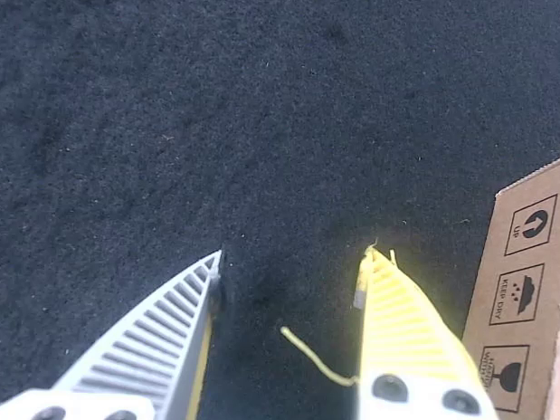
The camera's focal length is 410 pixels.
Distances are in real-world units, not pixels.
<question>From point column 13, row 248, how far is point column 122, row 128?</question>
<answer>2.5 inches</answer>
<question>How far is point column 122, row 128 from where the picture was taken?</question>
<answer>6.9 inches</answer>
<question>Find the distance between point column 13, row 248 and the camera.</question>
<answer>5.9 inches</answer>
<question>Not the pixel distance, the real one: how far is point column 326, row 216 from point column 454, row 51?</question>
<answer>5.2 inches</answer>
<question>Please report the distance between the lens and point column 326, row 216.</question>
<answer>7.1 inches</answer>
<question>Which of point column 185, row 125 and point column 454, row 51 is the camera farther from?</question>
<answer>point column 454, row 51</answer>
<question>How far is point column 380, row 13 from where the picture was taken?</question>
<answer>9.1 inches</answer>
